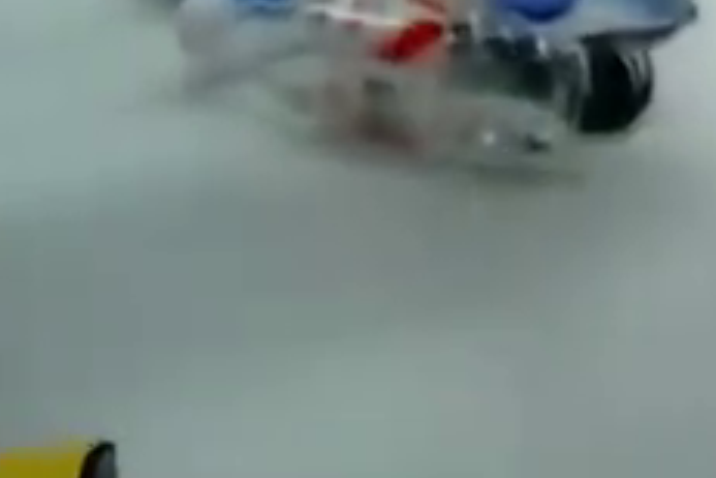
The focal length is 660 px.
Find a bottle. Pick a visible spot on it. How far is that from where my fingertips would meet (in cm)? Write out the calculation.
Where the fingertips would meet: at (443, 422), depth ≈ 12.4 cm
Bottle: at (395, 72), depth ≈ 25.6 cm
Forward = object depth - fingertip depth = 25.6 - 12.4 = 13.2 cm
Right of the fingertips ≈ -2.1 cm
Down from the fingertips ≈ -8.8 cm
Total distance = √(forward² + right² + down²) = √(13.2² + (-2.1)² + (-8.8)²) = 16.0 cm
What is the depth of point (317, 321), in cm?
21.0
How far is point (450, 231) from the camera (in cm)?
25.7
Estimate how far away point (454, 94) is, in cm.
27.4
